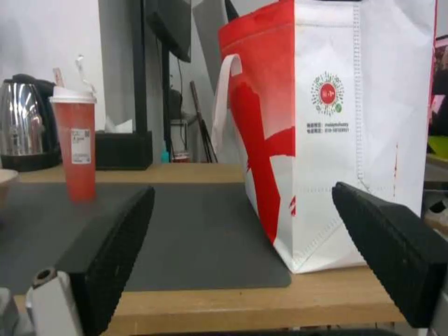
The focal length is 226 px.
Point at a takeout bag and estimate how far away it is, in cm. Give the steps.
Pixel: (345, 140)
Edge pixels: (212, 131), (426, 138)
Size in pixels = √((426 - 212)² + (138 - 131)²) = 214 px
True size ≈ 30.3 cm
Depth = focal length · true size / size in pixels = 226 · 30.3 / 214 = 32.0 cm
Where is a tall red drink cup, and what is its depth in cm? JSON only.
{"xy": [75, 144], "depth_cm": 50.1}
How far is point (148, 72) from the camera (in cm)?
117.6
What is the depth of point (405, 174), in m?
0.300
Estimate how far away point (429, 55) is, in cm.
29.5
